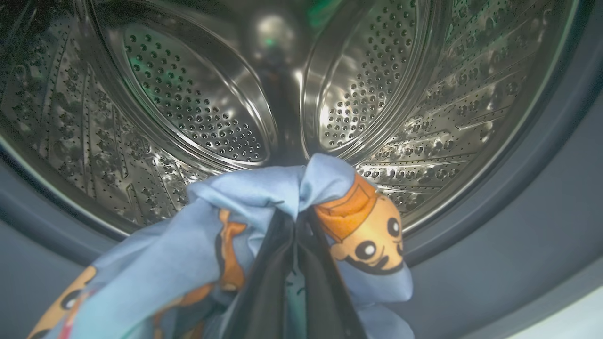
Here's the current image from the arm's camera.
Please give distance of point (x=125, y=155) from the steel drum at pixel (x=189, y=94). Tell me briefly.
Point (x=125, y=155) and the steel drum at pixel (x=189, y=94) are 139 mm apart.
Please compute the straight-line distance between point (x=341, y=32) and point (x=93, y=124). Tell me briefly.
From point (x=341, y=32) to point (x=93, y=124) it is 364 mm.
Work out how far point (x=116, y=80) is from point (x=411, y=20). Tell me briefly.
Point (x=411, y=20) lies at a distance from point (x=116, y=80) of about 466 mm.
